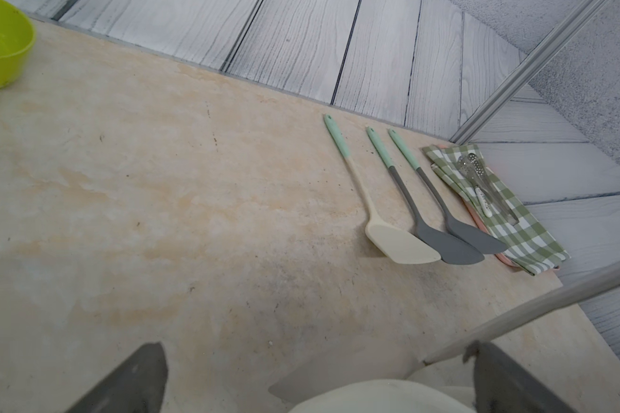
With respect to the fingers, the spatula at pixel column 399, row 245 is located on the right.
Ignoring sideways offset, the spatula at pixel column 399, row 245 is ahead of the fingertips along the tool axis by 10.6 in.
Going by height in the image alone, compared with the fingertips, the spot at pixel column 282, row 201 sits higher.
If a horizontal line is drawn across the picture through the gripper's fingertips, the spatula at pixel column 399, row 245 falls above it.
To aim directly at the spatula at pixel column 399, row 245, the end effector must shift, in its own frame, down.
